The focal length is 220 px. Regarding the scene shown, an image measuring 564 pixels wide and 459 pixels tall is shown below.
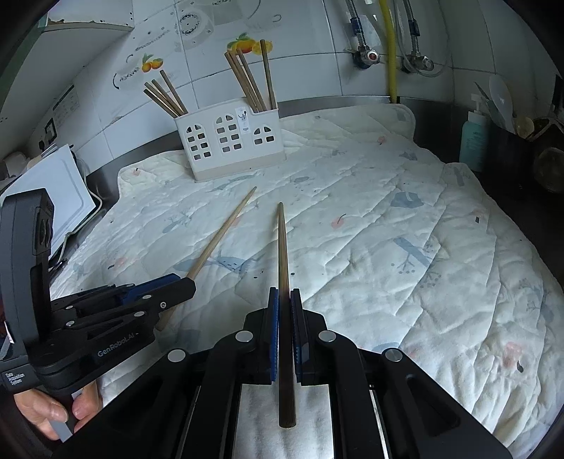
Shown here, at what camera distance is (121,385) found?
4.34 inches

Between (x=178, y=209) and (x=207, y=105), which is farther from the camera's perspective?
(x=207, y=105)

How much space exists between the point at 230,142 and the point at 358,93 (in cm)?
31.1

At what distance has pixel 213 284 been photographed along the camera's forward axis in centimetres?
18.8

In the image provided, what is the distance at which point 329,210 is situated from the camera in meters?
0.24

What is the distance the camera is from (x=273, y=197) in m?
0.29

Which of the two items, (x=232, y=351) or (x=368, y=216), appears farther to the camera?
(x=368, y=216)

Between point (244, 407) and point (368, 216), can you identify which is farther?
point (368, 216)

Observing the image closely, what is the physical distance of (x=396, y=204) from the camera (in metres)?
0.23

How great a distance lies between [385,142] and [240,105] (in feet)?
1.04

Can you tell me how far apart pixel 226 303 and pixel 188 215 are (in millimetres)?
186

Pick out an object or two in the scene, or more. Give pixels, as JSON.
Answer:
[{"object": "white board", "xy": [53, 190]}]

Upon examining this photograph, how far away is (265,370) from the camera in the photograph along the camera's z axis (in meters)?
0.07

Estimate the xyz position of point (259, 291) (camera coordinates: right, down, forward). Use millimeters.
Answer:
(-17, 42, 172)

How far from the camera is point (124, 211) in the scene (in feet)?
1.30

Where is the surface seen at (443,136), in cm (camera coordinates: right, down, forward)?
(41.6, -26.5, 39.1)

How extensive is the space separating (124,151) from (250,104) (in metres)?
0.43

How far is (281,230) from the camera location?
0.21m
